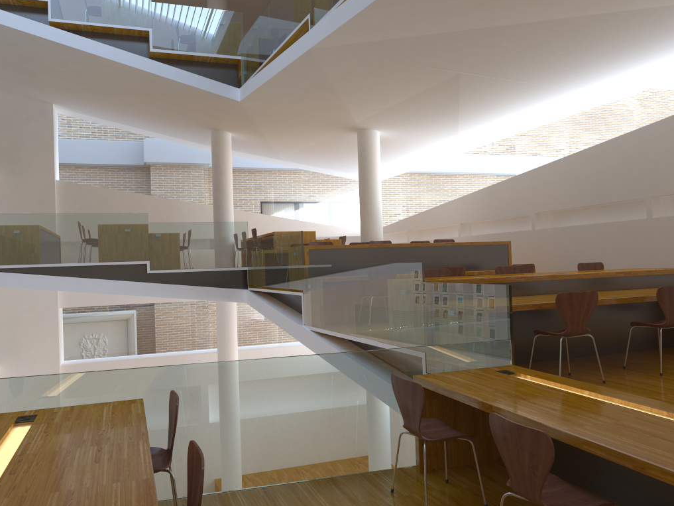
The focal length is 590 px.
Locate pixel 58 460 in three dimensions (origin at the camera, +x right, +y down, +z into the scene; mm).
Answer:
(-1084, 807, 2287)

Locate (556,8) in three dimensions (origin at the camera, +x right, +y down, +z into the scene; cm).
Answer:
(214, -238, 574)

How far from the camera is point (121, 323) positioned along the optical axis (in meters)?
13.6

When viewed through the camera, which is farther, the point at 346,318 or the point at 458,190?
the point at 458,190

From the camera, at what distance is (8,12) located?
8.82m

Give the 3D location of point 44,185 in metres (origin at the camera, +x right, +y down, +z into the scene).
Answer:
(-6.40, -1.48, 12.83)

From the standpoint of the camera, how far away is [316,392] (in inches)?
143

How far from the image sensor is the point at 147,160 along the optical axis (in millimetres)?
13925

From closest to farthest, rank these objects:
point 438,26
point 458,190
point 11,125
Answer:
point 438,26 → point 458,190 → point 11,125

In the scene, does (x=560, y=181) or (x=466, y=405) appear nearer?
(x=466, y=405)

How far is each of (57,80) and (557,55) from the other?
8883 millimetres

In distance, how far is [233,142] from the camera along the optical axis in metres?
13.5

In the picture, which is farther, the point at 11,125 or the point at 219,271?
the point at 11,125

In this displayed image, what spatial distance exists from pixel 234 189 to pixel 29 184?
452 cm

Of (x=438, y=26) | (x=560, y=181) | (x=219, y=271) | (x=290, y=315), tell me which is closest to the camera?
(x=438, y=26)

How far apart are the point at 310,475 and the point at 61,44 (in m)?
8.24

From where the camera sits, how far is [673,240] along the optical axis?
699cm

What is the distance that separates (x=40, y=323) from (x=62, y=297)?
716 millimetres

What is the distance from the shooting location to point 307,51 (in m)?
7.14

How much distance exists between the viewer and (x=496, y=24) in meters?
6.20

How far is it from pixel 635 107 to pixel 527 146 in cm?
217

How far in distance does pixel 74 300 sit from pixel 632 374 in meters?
11.8

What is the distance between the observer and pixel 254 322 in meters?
14.7
